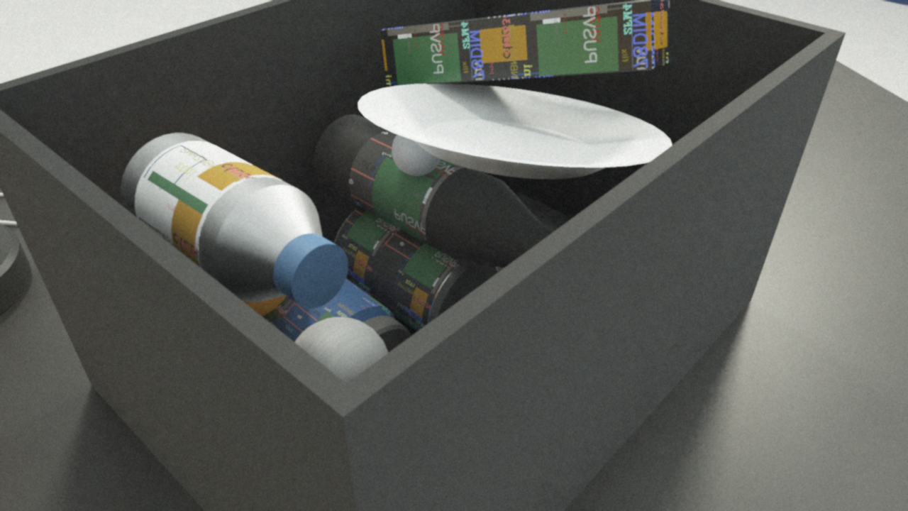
(1) Say the depth of the plate located at x=513, y=129.
1. 253 mm 2. 463 mm
Solution: 2
(2) Compare the depth of the box located at x=530, y=45 and the bottle located at x=233, y=221; which is closer to the camera?
1. the box 2. the bottle
Solution: 2
(3) camera to the spot at pixel x=308, y=345 distance pls
1. 253 mm 2. 570 mm 3. 856 mm 4. 380 mm
Solution: 4
(4) What depth does the camera see the spot at pixel x=17, y=284 at?
1. 1209 mm 2. 264 mm 3. 123 mm 4. 565 mm
Solution: 4
(5) I want to know how far the spot at pixel x=5, y=376 is from the camera.
1. 509 mm 2. 248 mm 3. 59 mm 4. 121 mm
Solution: 1
(6) Out of the spot at pixel x=12, y=89 and the spot at pixel x=23, y=497, which one is the farther away?
1. the spot at pixel x=12, y=89 2. the spot at pixel x=23, y=497
Solution: 2
